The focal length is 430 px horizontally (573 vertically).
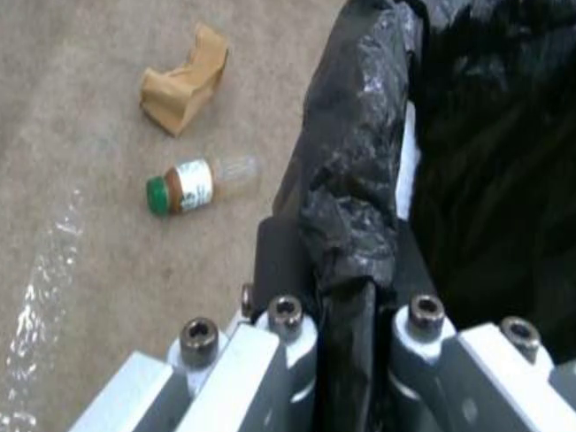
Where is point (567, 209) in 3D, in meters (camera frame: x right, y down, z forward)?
(0.127, -0.002, 0.194)

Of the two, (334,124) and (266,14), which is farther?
(266,14)

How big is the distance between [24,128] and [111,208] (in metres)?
0.165

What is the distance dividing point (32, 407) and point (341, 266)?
48.3cm

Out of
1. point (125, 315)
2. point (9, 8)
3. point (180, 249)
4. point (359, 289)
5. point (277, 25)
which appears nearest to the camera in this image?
point (359, 289)

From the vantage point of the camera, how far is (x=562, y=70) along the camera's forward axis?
0.559ft

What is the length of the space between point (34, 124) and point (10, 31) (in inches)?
6.75

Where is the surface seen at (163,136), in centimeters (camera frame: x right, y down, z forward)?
(-20.5, -9.8, 71.1)

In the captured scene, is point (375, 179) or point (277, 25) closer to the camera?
point (375, 179)

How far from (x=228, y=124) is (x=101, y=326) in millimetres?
356

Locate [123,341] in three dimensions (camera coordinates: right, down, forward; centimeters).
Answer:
(-20.2, 11.5, 53.0)

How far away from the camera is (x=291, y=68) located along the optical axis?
0.920 metres

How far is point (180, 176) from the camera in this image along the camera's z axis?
618 mm

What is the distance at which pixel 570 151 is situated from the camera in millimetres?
186

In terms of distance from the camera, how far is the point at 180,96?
0.667m

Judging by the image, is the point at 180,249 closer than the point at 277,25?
Yes

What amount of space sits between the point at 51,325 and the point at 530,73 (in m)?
0.529

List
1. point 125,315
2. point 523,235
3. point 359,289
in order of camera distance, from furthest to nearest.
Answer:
1. point 125,315
2. point 523,235
3. point 359,289

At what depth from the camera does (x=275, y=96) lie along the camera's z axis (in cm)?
85.5

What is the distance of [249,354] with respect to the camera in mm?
86

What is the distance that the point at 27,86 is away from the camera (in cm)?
67.2

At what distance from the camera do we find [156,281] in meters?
0.583

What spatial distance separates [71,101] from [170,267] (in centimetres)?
27.9
